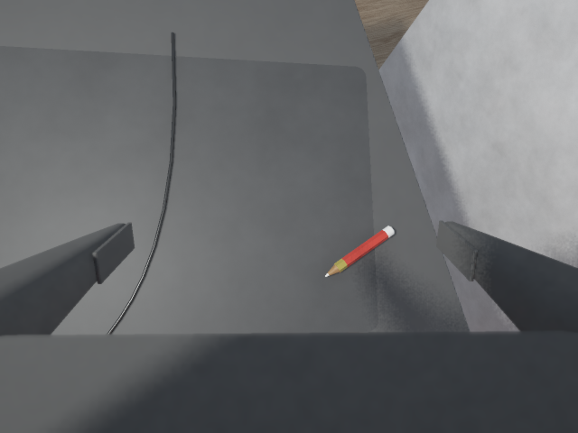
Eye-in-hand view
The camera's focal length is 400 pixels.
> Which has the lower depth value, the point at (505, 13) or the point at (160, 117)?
point at (160, 117)
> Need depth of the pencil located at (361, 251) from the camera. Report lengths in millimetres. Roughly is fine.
409
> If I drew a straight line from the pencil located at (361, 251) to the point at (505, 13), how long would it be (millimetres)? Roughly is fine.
473
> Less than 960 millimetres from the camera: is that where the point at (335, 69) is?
Yes.
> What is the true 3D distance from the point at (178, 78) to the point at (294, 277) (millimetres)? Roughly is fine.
239
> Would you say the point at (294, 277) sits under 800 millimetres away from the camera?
Yes.
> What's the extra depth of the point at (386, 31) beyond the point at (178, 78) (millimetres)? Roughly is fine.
820
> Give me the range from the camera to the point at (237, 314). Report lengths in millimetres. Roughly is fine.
392
